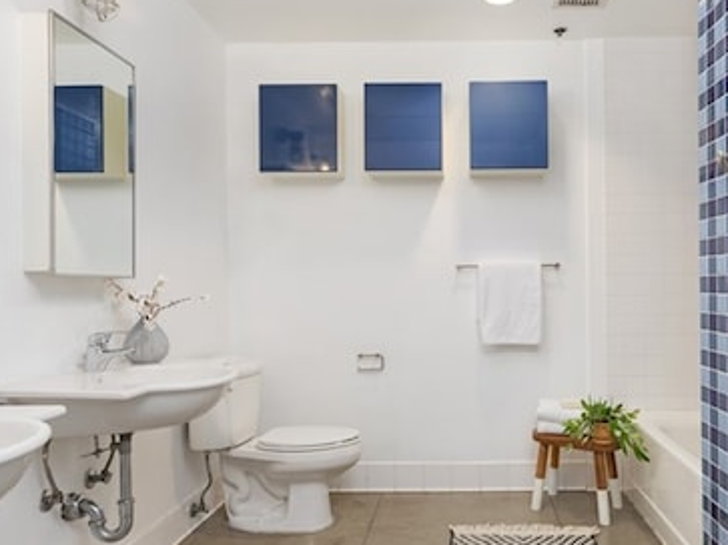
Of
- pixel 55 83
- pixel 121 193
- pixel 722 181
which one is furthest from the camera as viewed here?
pixel 121 193

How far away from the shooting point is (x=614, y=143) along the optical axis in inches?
125

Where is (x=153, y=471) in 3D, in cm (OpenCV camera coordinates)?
(-80, 78, 265)

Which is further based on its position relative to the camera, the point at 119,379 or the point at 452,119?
the point at 452,119

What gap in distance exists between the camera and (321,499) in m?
2.89

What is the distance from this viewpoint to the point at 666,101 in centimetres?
316

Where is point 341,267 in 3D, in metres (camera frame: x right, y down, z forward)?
(-0.10, -0.02, 3.43)

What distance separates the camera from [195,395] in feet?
6.52

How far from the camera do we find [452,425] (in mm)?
3304

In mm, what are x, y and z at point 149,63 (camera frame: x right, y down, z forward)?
(-812, -810, 2697)

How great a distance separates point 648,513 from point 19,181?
2.67 meters

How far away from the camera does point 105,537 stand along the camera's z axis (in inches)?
81.6

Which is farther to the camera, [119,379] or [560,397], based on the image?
[560,397]

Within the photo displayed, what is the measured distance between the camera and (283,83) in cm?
347

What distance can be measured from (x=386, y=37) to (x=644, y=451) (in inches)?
92.8

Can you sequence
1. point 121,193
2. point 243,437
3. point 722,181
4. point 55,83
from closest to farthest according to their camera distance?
point 722,181
point 55,83
point 121,193
point 243,437

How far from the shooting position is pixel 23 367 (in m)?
1.93

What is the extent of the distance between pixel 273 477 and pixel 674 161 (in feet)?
8.06

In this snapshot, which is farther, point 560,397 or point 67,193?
point 560,397

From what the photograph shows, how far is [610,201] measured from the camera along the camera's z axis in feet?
10.4

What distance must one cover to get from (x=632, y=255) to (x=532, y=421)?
39.2 inches

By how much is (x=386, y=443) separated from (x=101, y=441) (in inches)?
58.7

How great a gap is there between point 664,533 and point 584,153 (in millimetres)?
1847
